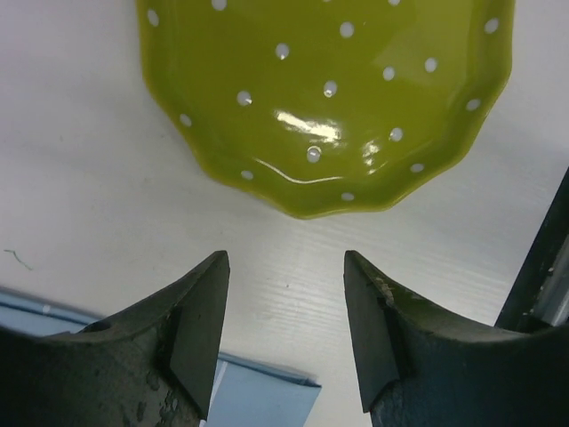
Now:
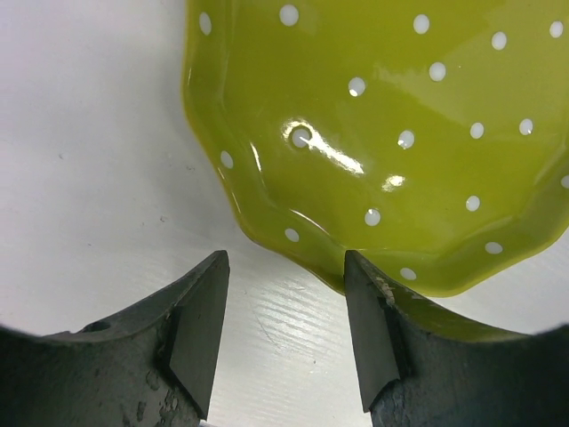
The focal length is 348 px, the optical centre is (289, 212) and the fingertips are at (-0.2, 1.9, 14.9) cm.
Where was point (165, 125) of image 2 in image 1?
[138, 105]
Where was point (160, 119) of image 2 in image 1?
[133, 101]
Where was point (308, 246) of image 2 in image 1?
[261, 185]
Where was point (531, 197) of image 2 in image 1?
[443, 125]
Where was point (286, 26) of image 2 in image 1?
[218, 10]
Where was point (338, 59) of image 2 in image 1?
[263, 33]
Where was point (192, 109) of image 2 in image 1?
[153, 86]
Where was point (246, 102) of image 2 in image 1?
[196, 77]
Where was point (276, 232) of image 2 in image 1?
[234, 174]
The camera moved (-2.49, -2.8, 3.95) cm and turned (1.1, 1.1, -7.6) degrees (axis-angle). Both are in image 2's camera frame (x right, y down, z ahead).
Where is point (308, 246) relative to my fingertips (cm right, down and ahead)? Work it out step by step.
In image 1: (261, 185)
Lens distortion: small
Without the rotation = (261, 185) rotated by (-1.1, -1.1, 7.6) degrees = (258, 188)
Shift in y = 188 − 246 = -58 px
Pixels from centre = 188 − 212 = -24 px
Depth = (focal length × move down − pixels from centre × move ahead) / shift = (348 × (-2.8) − (-24) × 3.95) / (-58) = (-974.4 − (-94.8)) / (-58) = -879.6 / (-58) = 15.2 cm
Right of the camera = (x − centre x) × depth / focal length = (308 − 289) × 15.2 / 348 = 0.8 cm
Down from the camera = (y − centre y) × depth / focal length = (246 − 212) × 15.2 / 348 = 1.5 cm
Offset = (right, down, depth) − fingertips = (0.8, 1.5, 15.2) − (-0.2, 1.9, 14.9) = (1.0, -0.4, 0.3) cm
Between the fingers? maybe
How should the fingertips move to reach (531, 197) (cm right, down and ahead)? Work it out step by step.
In image 1: (443, 125)
Lens distortion: small
Without the rotation = (443, 125) rotated by (-1.1, -1.1, 7.6) degrees = (444, 153)
Shift in x = 444 − 531 = -87 px
Pixels from centre = 444 − 289 = 155 px
Depth = (focal length × move right − pixels from centre × move ahead) / shift = (348 × (-2.49) − 155 × 3.95) / (-87) = (-866.52 − 612.25) / (-87) = -1478.77 / (-87) = 17.0 cm
Right of the camera ≈ 12.0 cm
Down from the camera ≈ -0.7 cm
Offset = (right, down, depth) − fingertips = (12.0, -0.7, 17.0) − (-0.2, 1.9, 14.9) = (12.2, -2.6, 2.1) cm
Between the fingers? no
